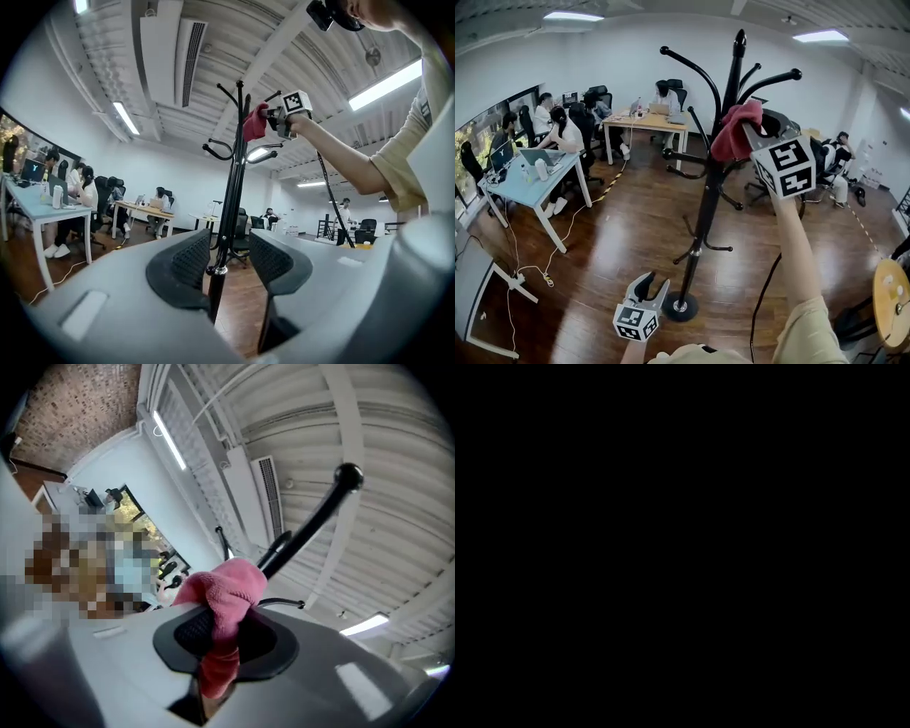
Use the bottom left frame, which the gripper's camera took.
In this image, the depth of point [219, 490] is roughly 2.41 metres.
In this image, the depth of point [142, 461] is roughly 2.03 metres.
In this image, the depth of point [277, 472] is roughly 1.17 metres.
